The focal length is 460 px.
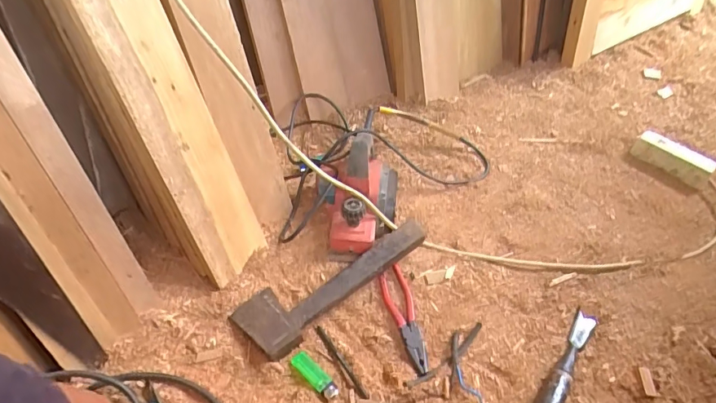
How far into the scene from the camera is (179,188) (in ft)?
2.257

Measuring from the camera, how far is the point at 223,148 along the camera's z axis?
0.732 m

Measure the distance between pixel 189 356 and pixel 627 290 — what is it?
0.733 meters

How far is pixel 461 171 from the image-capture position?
3.311 feet

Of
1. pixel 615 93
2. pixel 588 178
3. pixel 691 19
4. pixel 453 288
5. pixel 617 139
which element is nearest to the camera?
pixel 453 288

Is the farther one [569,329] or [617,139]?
[617,139]

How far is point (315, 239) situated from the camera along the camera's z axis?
2.832 feet

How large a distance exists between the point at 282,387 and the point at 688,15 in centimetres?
196.3

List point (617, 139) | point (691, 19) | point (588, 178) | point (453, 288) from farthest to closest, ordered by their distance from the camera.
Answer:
1. point (691, 19)
2. point (617, 139)
3. point (588, 178)
4. point (453, 288)

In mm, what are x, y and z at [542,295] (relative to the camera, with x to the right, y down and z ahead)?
(313, 159, 781)

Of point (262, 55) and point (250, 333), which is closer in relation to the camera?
point (250, 333)

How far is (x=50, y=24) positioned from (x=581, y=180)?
40.29 inches

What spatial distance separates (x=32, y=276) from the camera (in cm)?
55.6

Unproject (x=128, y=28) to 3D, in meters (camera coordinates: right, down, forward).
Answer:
(-0.296, -0.222, 0.595)

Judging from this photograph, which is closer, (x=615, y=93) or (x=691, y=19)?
(x=615, y=93)

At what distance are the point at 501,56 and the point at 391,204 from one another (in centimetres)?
87.7

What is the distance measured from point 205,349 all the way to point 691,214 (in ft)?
3.197

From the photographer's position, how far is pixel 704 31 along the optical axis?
1661 mm

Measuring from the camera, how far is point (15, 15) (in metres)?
0.767

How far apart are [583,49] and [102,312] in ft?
4.653

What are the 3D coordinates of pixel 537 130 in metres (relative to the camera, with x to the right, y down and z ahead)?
(0.442, -0.174, 1.136)

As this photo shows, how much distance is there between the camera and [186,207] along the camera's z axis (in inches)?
27.70

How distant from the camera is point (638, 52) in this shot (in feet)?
4.877
